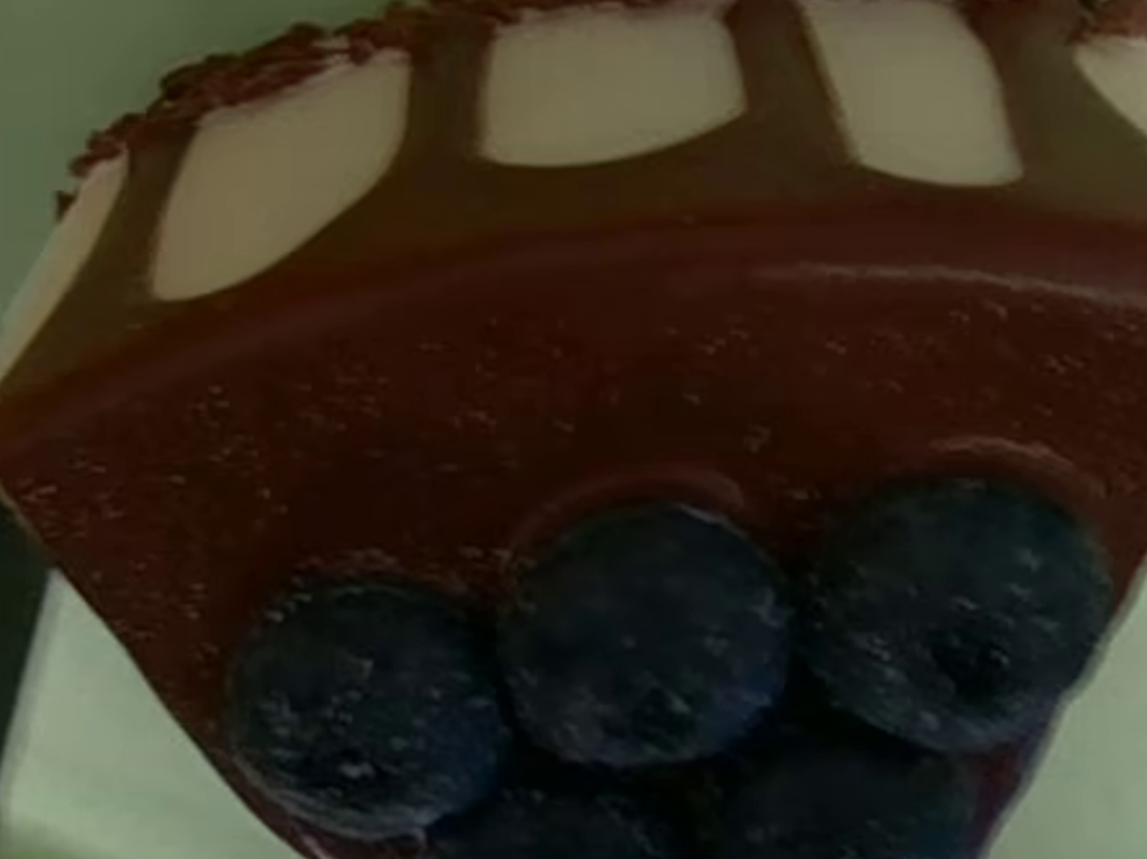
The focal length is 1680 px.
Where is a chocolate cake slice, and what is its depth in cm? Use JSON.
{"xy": [654, 585], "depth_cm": 8.6}
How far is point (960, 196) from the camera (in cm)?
8.3
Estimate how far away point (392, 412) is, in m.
0.086
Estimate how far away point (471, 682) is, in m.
0.090
